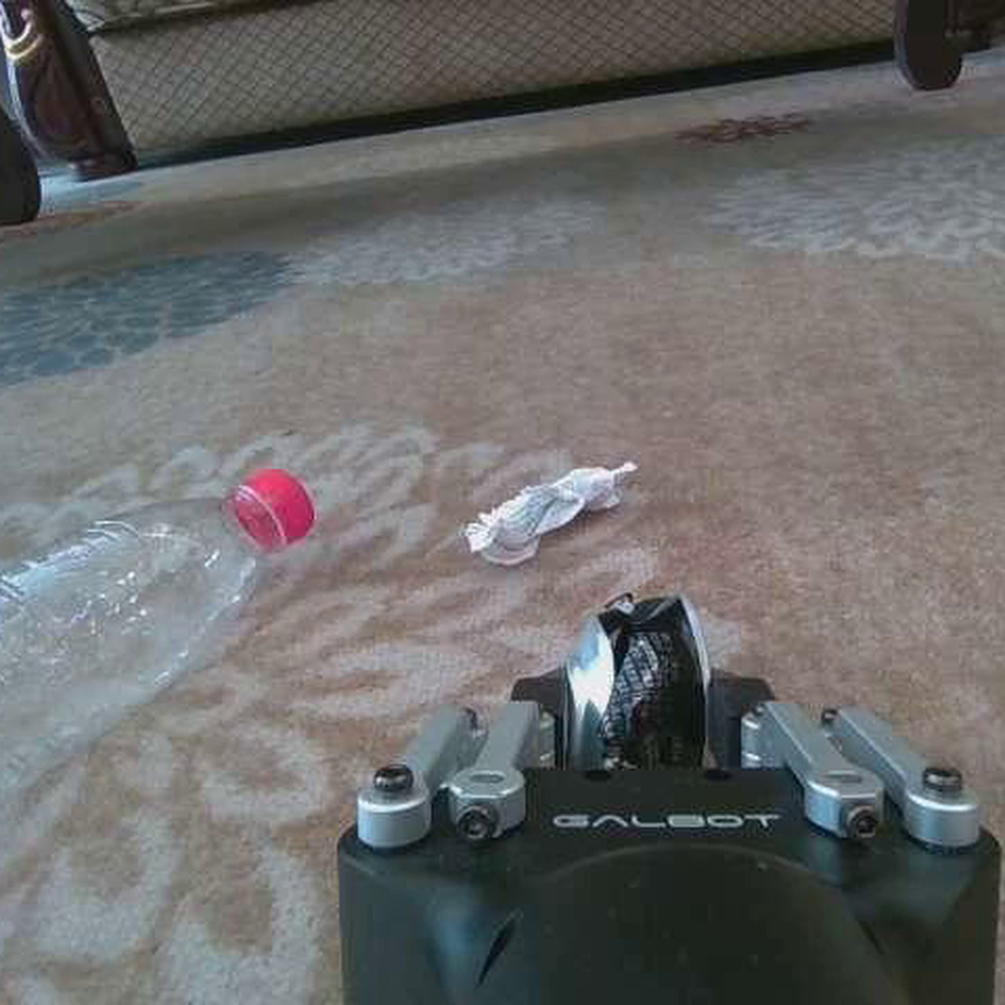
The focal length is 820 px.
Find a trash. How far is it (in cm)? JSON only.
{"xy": [507, 532], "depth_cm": 33.5}
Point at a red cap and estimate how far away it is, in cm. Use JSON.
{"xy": [275, 507], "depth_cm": 33.4}
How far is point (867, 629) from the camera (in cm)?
27.4
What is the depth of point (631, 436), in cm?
41.5
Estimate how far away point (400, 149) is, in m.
1.495
